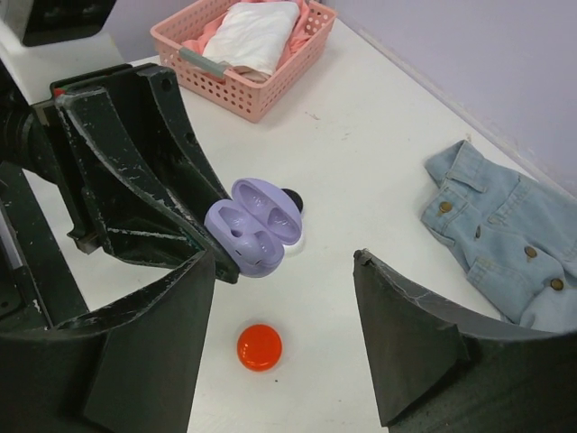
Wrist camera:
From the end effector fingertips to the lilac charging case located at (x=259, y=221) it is 4.9 cm.
